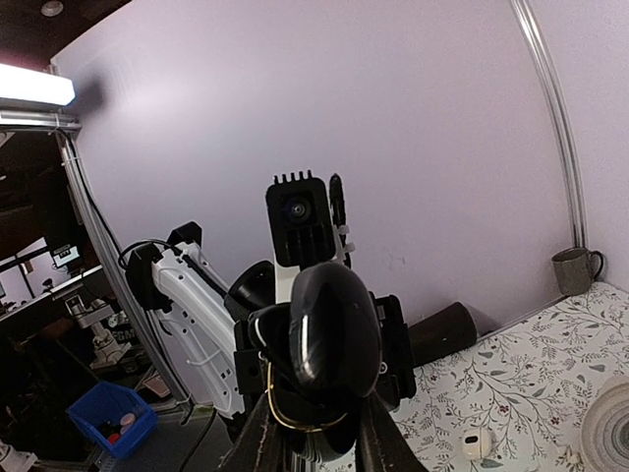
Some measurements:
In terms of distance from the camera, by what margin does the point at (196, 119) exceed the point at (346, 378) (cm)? The range offset of the point at (196, 119) beyond the point at (346, 378) is 52.0 cm.
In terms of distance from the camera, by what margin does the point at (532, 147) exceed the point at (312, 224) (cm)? The range offset of the point at (532, 147) beyond the point at (312, 224) is 40.7 cm.
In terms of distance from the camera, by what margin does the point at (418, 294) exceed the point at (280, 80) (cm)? The range offset of the point at (418, 294) beyond the point at (280, 80) is 9.7 cm.
